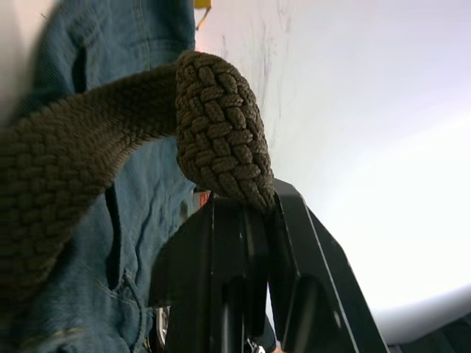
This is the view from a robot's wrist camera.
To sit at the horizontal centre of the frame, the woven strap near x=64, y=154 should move right.
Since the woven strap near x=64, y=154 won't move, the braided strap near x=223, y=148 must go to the left in the image to meet it.
